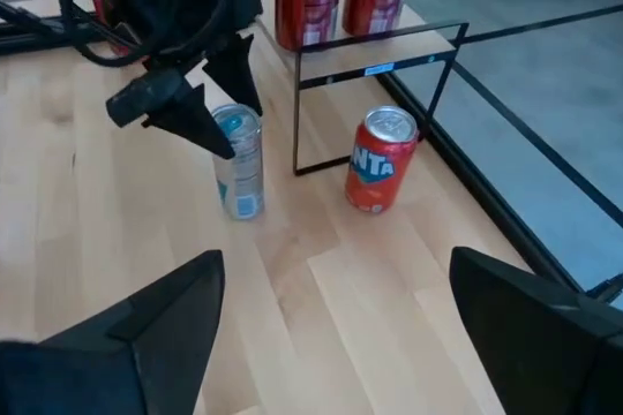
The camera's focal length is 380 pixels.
What is the remaining forward travel for the fingers to reach the red canned beverage at (x=387, y=136), in cm? Leave out the unit.
=> 28.3
Determine if the teal-and-silver can at (x=240, y=179) is positioned left of the end effector. Return a boolean.
=> true
Follow the gripper's pointing line: does it get within 5 centimeters of the red canned beverage at (x=387, y=136)? Return a boolean.
=> false
